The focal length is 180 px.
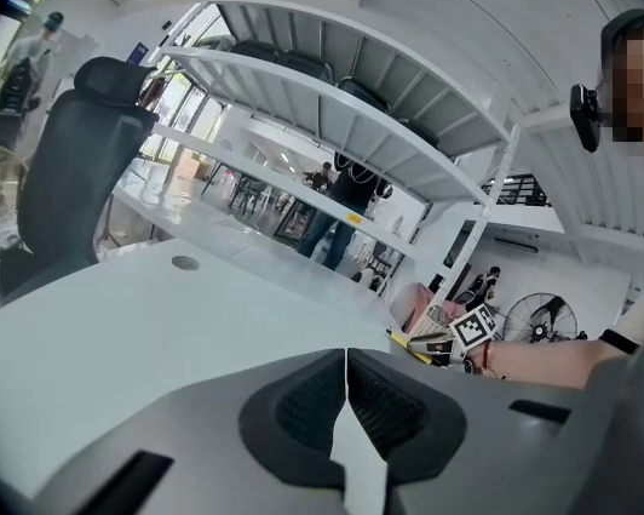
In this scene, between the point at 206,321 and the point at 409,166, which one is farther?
the point at 409,166

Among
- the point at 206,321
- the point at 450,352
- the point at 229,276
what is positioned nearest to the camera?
the point at 206,321

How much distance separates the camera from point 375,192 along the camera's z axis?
1.397 metres

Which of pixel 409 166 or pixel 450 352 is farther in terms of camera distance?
pixel 409 166

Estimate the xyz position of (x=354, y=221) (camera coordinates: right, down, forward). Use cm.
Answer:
(13.1, -15.1, 73.9)

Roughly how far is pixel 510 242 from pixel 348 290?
4885 millimetres

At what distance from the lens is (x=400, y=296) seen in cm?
132.0

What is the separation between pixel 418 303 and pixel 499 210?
13.111 feet

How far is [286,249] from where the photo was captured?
1450mm

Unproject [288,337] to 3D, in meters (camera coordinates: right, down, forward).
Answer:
(-0.064, 0.147, 0.323)

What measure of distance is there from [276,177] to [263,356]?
0.657 m

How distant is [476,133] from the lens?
0.780 meters

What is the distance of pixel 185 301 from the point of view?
0.900 feet

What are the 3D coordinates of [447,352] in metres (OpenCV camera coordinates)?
(0.268, 0.210, 0.315)

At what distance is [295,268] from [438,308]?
0.852m

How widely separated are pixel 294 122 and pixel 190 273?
1.281 metres

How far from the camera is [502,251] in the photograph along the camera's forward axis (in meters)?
3.425

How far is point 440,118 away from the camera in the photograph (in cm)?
87.8

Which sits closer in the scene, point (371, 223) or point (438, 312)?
point (438, 312)

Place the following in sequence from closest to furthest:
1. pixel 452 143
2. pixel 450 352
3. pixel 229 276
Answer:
pixel 450 352 < pixel 229 276 < pixel 452 143

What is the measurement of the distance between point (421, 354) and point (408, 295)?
1041 millimetres

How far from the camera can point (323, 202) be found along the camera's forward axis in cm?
72.9

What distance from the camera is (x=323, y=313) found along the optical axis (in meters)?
0.468
